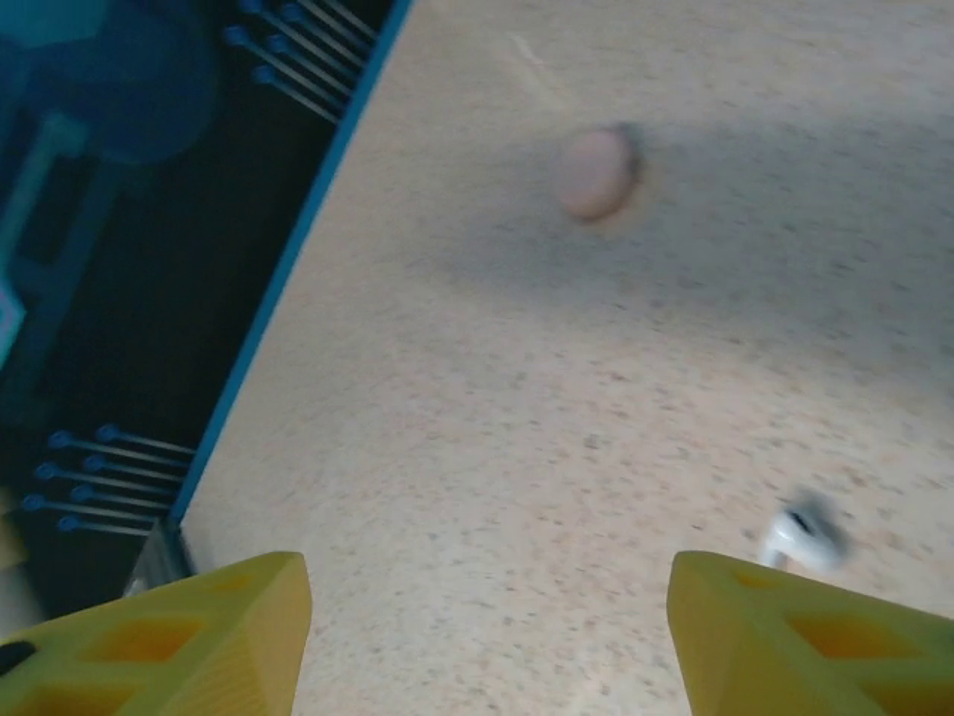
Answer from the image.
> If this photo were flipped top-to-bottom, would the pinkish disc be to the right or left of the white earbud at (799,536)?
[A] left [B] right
[A]
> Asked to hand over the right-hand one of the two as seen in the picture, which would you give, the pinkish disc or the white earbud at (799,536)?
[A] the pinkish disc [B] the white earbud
[B]
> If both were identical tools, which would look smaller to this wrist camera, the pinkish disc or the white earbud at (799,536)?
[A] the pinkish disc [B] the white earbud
[A]
